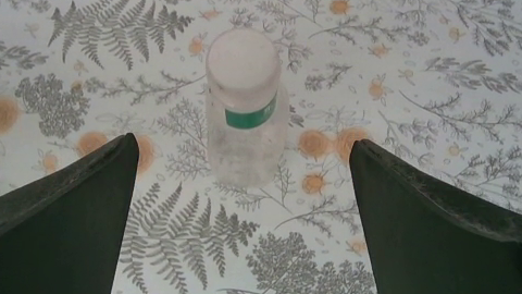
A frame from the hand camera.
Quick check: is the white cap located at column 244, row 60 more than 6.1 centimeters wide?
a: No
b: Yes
a
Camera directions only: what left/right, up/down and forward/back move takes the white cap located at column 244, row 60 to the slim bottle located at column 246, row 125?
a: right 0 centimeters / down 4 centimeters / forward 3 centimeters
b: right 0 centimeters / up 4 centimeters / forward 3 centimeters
a
